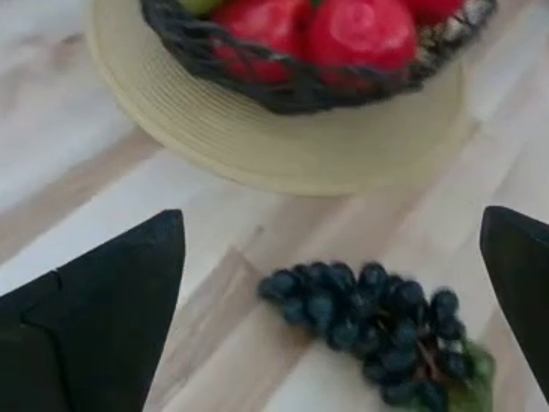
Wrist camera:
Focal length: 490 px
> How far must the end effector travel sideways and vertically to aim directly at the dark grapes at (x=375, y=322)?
0.042 metres right, then 0.146 metres down
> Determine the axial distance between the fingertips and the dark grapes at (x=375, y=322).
0.146 metres
